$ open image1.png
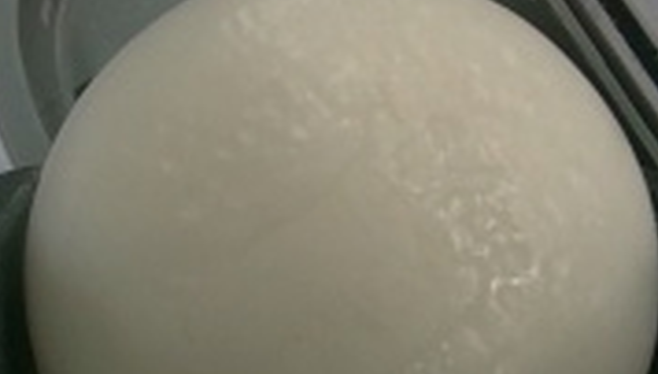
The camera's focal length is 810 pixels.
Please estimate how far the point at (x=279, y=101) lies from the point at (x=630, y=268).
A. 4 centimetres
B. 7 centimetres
A
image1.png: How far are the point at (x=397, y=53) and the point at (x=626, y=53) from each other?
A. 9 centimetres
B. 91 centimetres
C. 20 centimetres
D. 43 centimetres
A
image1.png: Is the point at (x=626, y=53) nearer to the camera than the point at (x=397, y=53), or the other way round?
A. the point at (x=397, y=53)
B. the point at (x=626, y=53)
A
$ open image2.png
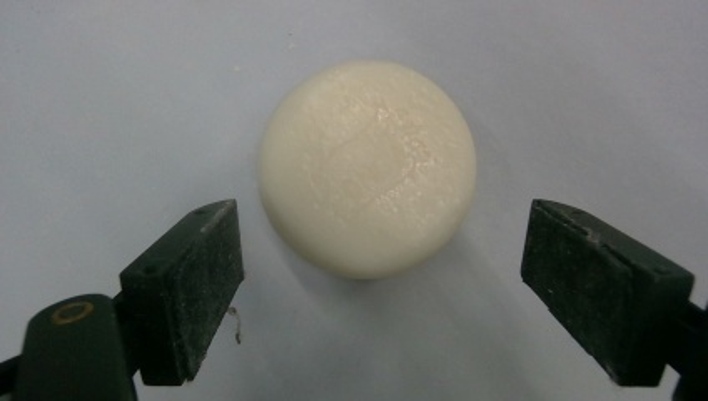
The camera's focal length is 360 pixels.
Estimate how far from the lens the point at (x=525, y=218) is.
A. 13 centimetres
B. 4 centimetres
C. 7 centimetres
A
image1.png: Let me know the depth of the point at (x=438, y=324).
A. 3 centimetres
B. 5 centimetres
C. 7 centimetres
C
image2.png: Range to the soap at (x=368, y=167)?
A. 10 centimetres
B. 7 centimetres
A
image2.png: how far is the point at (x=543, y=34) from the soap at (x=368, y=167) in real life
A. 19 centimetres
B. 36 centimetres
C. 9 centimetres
C
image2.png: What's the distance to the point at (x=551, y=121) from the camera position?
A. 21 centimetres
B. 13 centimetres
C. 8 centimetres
B
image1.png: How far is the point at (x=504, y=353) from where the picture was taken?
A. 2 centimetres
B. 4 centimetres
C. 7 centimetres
C
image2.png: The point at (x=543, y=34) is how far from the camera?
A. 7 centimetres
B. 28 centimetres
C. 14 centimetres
C
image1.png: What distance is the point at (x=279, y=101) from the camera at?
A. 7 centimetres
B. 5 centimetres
A
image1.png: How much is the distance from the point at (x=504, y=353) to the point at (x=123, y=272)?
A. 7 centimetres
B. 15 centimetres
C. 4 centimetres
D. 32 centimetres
C
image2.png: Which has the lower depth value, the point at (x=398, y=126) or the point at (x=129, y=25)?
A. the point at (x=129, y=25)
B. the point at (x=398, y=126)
B
